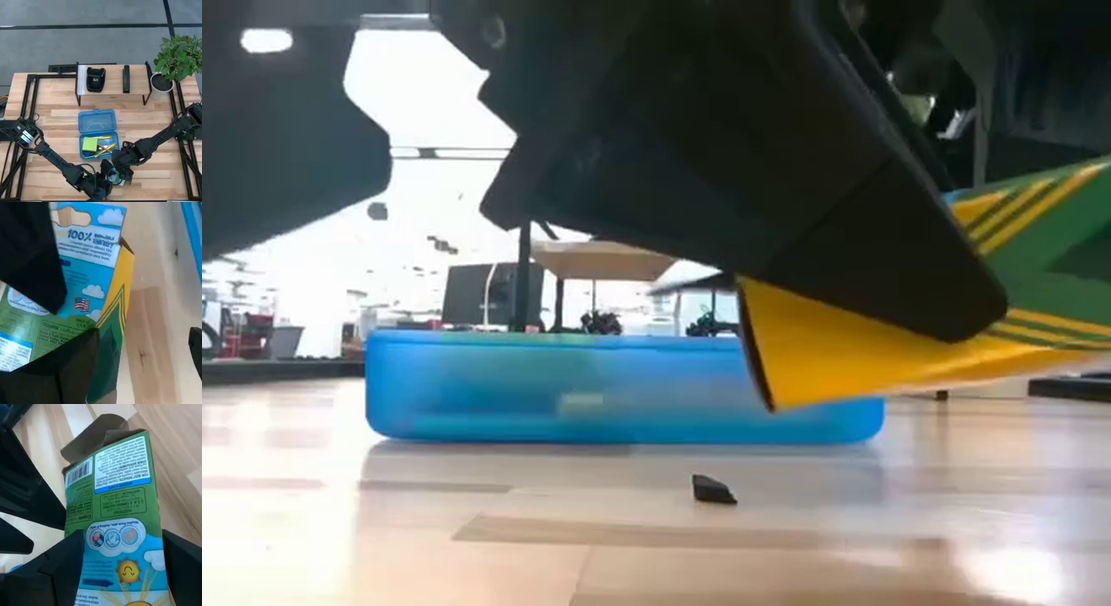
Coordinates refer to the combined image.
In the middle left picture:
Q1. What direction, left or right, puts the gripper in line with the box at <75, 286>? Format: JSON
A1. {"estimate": "left"}

